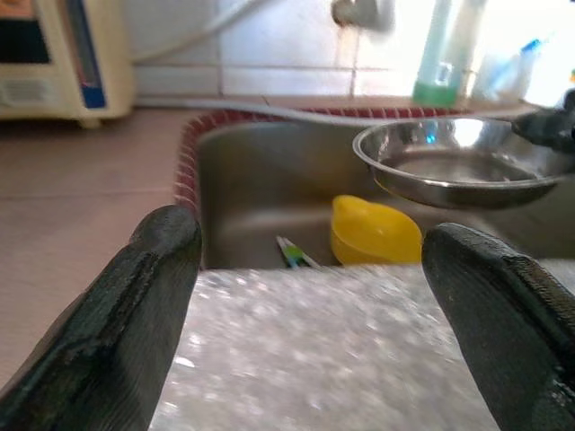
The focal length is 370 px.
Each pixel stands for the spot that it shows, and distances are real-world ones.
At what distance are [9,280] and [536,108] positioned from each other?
673 mm

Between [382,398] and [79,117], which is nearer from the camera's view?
[382,398]

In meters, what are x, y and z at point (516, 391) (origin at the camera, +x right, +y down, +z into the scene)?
(0.042, 0.033, 0.066)

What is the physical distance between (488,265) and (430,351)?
0.052 m

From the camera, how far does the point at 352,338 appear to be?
0.114 metres

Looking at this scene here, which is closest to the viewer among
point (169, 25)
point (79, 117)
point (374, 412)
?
point (374, 412)

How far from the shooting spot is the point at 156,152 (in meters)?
0.320

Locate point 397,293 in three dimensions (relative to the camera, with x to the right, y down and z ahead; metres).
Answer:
(0.039, 0.029, 0.132)

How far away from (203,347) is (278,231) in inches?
14.43

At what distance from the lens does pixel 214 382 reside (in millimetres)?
97

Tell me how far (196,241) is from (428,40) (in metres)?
0.508

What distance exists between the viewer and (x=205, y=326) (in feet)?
0.355

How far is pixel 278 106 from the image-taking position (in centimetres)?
47.1

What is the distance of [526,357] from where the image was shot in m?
0.063

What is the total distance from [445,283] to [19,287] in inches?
7.45

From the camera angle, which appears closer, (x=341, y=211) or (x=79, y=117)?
(x=79, y=117)

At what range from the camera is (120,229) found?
217 mm

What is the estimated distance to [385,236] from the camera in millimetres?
413

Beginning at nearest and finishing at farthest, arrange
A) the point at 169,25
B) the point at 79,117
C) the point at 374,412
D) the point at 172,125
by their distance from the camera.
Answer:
the point at 374,412 → the point at 79,117 → the point at 172,125 → the point at 169,25

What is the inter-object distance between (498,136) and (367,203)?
0.163 metres

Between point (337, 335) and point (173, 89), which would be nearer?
point (337, 335)

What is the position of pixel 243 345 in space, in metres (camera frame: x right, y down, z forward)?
(-0.014, 0.039, 0.106)

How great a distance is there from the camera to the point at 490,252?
77 millimetres
